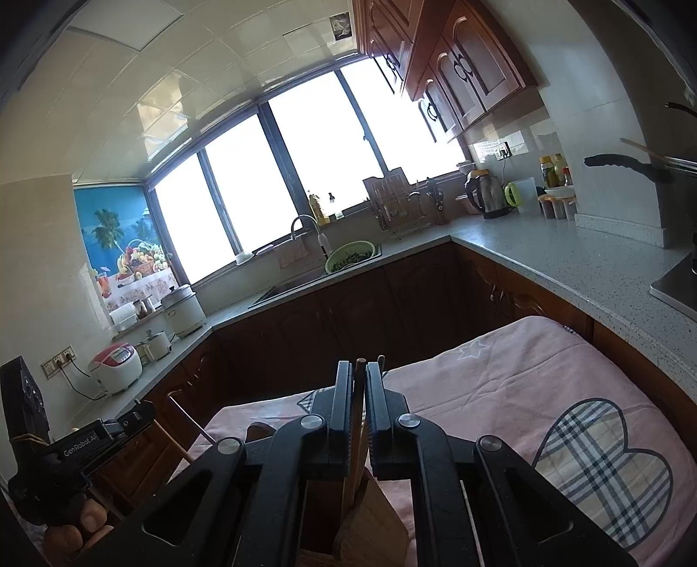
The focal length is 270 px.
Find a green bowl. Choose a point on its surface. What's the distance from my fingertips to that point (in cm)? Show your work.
Where the fingertips would meet: at (355, 372), depth ≈ 12.9 cm
Green bowl: at (361, 247), depth ≈ 162.6 cm
Ahead = object depth - fingertip depth = 162.6 - 12.9 = 149.7 cm
Right of the fingertips ≈ 4.8 cm
Down from the fingertips ≈ -35.4 cm
Straight-line distance = √(ahead² + right² + down²) = √(149.7² + 4.8² + (-35.4)²) = 153.9 cm
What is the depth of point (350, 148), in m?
1.821
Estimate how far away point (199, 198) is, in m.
1.903
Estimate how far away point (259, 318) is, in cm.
141.2
